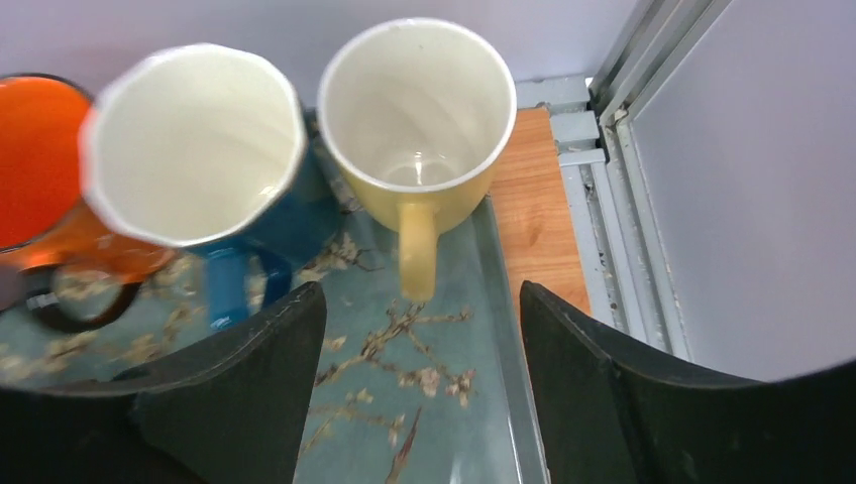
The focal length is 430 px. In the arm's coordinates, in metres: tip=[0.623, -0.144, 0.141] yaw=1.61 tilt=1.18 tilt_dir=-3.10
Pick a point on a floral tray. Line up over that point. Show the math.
Floral tray: at (420, 417)
Where the gripper would land: (410, 305)
Gap right in the image ≈ 0.001 m
Gap up in the image ≈ -0.050 m
Image right, in the arm's axes = (cos(yaw), sin(yaw)) = (cos(1.61), sin(1.61)) = (-0.039, 0.999)
Image up, in the arm's axes = (-sin(yaw), cos(yaw)) = (-0.999, -0.039)
Move = gap right * image right + gap up * image up = 0.001 * (-0.039, 0.999) + (-0.050) * (-0.999, -0.039) = (0.050, 0.003) m
New position = tip + move = (0.623, -0.144) + (0.050, 0.003) = (0.673, -0.141) m
Distance to move = sqrt(0.050^2 + 0.003^2) = 0.050 m
Lined up before moving (within 0.02 m)? 0.050 >= 0.02, so no
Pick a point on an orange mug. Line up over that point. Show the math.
Orange mug: at (55, 236)
Where the gripper would land: (410, 305)
Gap right in the image ≈ -0.151 m
Gap up in the image ≈ 0.029 m
Image right, in the arm's axes = (cos(yaw), sin(yaw)) = (cos(1.61), sin(1.61)) = (-0.039, 0.999)
Image up, in the arm's axes = (-sin(yaw), cos(yaw)) = (-0.999, -0.039)
Move = gap right * image right + gap up * image up = -0.151 * (-0.039, 0.999) + 0.029 * (-0.999, -0.039) = (-0.023, -0.152) m
New position = tip + move = (0.623, -0.144) + (-0.023, -0.152) = (0.600, -0.296) m
Distance to move = sqrt((-0.023)^2 + (-0.152)^2) = 0.154 m
Lined up before moving (within 0.02 m)? 0.154 >= 0.02, so no
